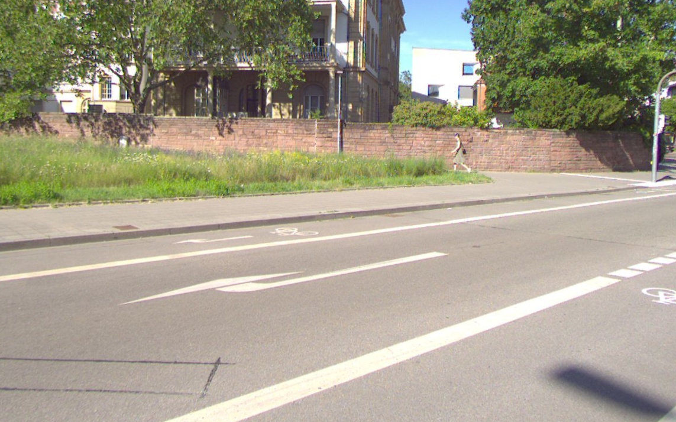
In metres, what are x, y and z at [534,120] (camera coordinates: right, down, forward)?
(12.89, -5.82, 39.91)

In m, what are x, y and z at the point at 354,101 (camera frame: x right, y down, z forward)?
(1.15, -7.57, 41.99)

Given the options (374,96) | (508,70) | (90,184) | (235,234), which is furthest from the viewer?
(508,70)

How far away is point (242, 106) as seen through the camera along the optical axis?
147 ft

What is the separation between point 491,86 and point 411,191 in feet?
157

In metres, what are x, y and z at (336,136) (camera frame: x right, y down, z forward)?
(-0.11, -3.66, 29.98)

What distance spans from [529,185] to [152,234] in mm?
15352

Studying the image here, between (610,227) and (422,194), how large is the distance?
5565 mm

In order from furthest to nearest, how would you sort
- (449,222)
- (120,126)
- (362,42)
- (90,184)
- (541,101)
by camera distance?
(362,42) → (541,101) → (120,126) → (90,184) → (449,222)

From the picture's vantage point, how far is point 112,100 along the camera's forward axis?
65248 millimetres

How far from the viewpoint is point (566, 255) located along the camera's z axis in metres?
8.77

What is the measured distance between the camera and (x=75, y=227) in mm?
9038

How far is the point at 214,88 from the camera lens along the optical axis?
4110cm

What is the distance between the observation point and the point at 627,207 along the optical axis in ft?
52.6

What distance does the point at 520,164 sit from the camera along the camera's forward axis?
105ft

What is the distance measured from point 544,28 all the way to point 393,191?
22168 mm

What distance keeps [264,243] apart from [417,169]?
13.6 m

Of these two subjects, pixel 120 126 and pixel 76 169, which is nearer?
pixel 76 169

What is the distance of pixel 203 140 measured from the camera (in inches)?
1211

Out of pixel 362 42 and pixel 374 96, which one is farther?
pixel 374 96

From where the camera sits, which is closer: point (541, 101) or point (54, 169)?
point (54, 169)

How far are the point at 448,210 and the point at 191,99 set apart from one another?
34.1m

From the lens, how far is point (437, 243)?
9502mm
